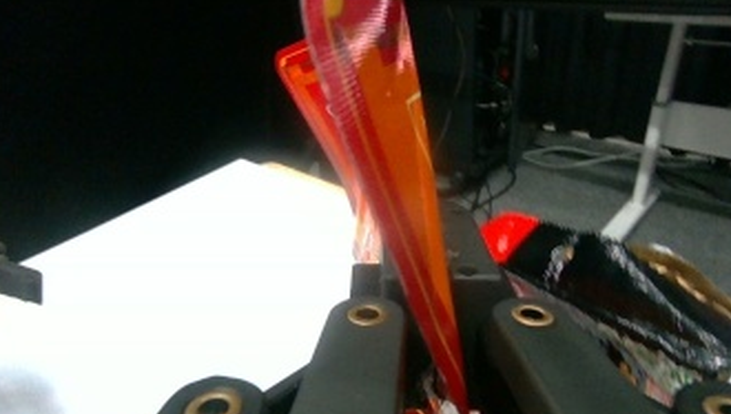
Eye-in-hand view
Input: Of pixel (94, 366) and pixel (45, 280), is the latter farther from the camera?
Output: Yes.
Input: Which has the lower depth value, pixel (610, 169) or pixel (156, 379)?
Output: Pixel (156, 379).
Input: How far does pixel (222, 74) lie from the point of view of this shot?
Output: Maybe 1.5 m.
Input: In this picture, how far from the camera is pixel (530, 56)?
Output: I'd estimate 1.6 m.
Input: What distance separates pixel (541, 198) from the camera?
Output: It's 1.8 m away.
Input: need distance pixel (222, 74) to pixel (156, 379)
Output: Looks like 1.2 m.
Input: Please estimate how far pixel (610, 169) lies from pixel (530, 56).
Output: Estimated: 0.7 m.
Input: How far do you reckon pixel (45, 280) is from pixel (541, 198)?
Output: Just about 1.6 m.
